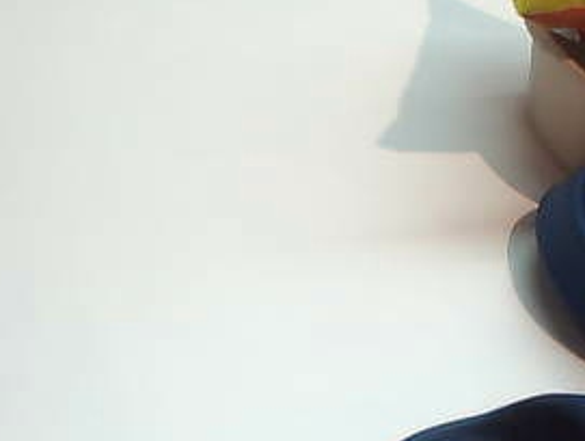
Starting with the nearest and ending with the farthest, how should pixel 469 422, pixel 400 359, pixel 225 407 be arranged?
pixel 469 422, pixel 225 407, pixel 400 359

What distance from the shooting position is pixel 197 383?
10.30 inches

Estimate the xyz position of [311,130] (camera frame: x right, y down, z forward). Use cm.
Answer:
(0.7, -3.3, 36.1)

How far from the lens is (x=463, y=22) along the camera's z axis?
1.485 feet

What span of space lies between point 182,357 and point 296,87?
0.147 meters

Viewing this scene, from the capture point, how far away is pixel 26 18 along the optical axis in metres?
0.383

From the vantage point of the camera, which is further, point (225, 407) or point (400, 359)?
point (400, 359)

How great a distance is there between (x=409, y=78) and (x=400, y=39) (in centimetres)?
3.3

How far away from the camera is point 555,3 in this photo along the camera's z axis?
31.1 centimetres

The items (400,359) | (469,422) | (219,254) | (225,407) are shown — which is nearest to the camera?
(469,422)

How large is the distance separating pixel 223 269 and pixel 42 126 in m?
0.086

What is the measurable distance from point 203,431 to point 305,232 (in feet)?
0.279

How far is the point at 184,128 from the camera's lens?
34.8cm

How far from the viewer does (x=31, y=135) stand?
1.079 feet

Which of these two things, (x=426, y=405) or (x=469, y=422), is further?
(x=426, y=405)

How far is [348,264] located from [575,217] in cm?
7.3

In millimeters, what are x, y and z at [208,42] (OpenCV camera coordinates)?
(-34, -72, 395)

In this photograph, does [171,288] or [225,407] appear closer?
[225,407]

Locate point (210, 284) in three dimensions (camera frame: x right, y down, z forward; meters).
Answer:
(-0.024, 0.019, 0.291)

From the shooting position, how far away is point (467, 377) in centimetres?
28.0

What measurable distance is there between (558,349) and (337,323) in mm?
68

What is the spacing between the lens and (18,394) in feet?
0.820

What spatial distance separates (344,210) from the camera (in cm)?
32.8
